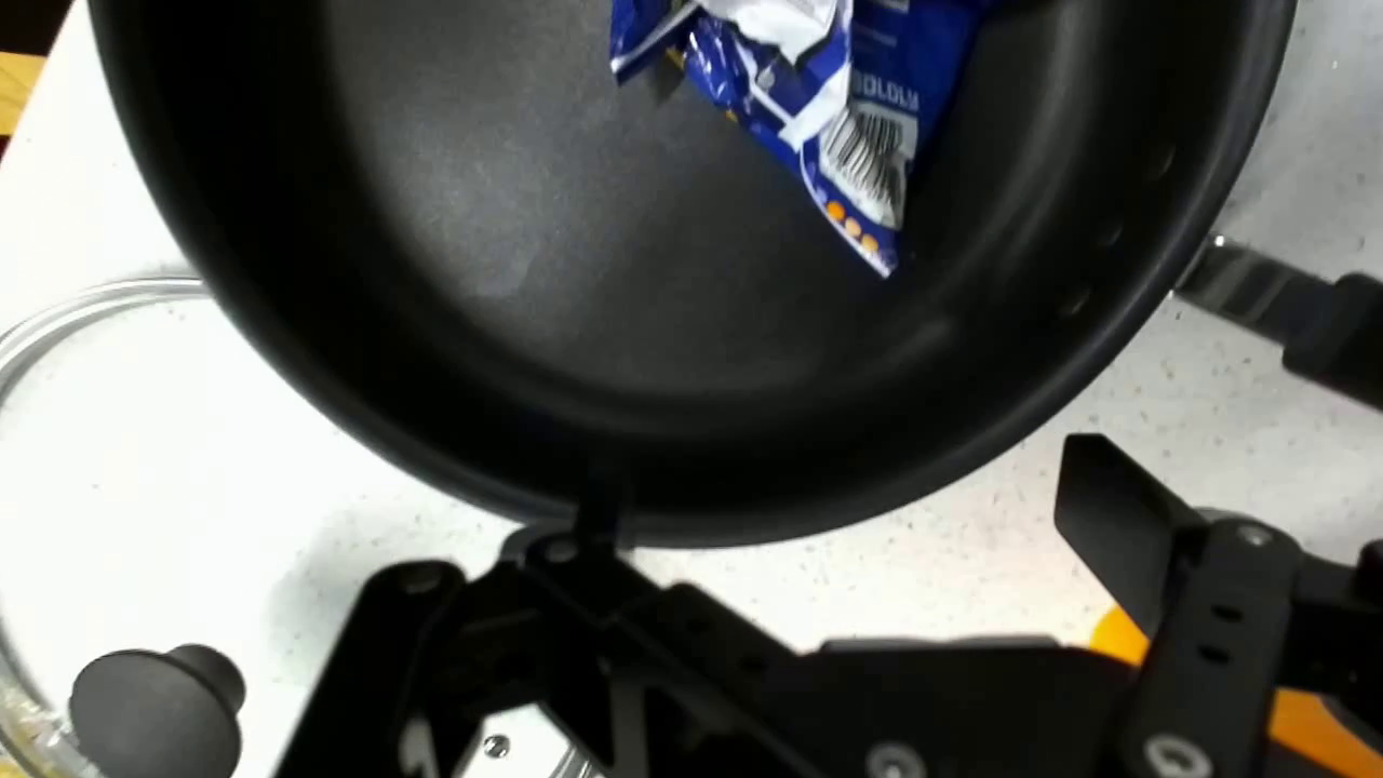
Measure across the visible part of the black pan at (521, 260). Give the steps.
Physical size ≈ 13.5 cm
Edge pixels: (693, 90), (693, 544)
Apparent size = 544 − 90 = 454 px
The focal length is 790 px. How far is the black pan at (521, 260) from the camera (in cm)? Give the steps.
Distance from the camera = focal length × physical size ÷ apparent size = 790 × 13.5 ÷ 454 = 23.5 cm
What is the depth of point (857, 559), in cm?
28.4
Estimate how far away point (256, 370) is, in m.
0.28
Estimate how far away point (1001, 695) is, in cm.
8.2
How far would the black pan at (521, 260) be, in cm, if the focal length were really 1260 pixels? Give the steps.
Distance from the camera = focal length × physical size ÷ apparent size = 1260 × 13.5 ÷ 454 = 37.5 cm
